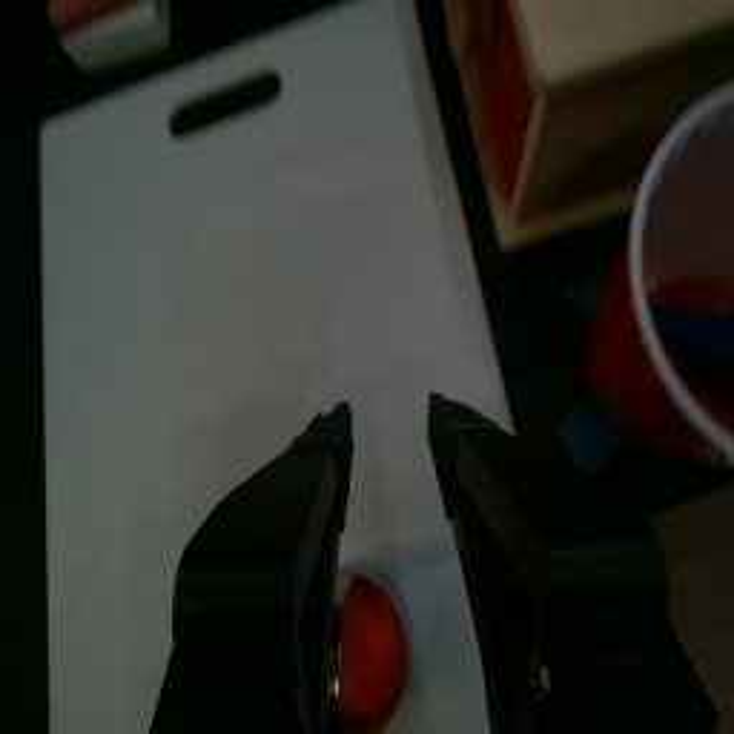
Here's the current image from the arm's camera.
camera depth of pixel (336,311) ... 254 mm
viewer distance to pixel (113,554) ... 248 mm
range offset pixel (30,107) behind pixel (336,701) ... 171 mm
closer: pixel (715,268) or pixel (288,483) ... pixel (288,483)
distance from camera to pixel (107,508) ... 254 mm
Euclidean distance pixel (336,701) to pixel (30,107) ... 371 mm
